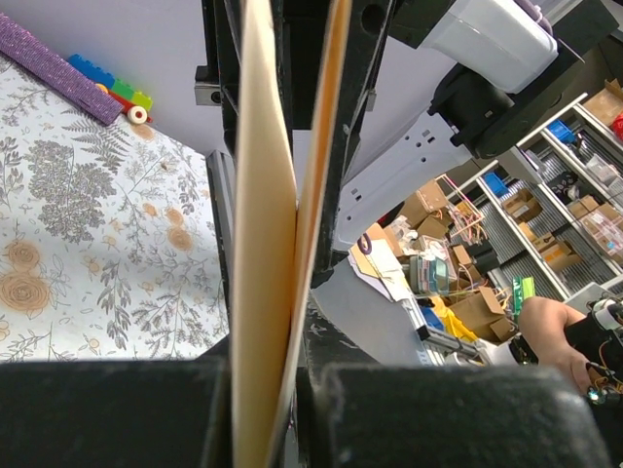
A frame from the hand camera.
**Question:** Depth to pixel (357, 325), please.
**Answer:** 30.5 in

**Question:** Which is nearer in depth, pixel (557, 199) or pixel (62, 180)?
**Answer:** pixel (62, 180)

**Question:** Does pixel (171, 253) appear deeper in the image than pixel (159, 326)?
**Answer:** yep

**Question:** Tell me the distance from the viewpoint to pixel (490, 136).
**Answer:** 17.3 in

